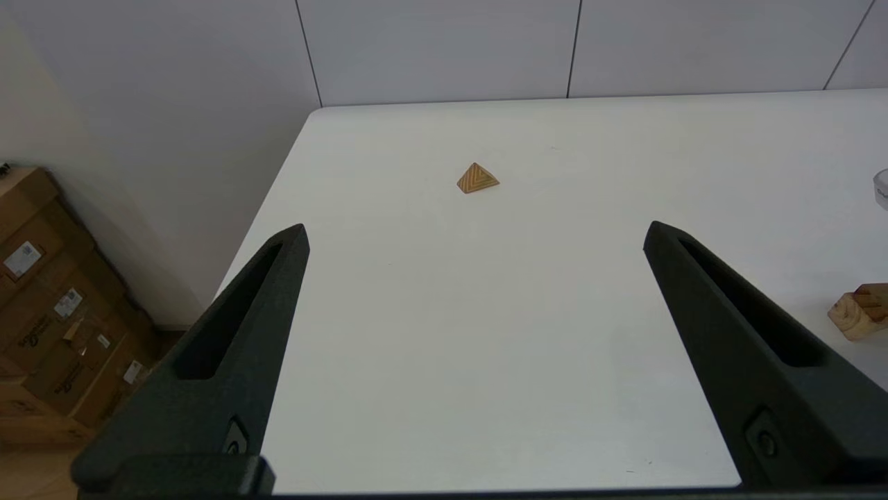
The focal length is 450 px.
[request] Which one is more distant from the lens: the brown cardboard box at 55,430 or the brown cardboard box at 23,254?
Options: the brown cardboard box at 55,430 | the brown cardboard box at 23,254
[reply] the brown cardboard box at 55,430
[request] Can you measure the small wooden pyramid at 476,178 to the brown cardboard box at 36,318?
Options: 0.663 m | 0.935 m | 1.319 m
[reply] 0.935 m
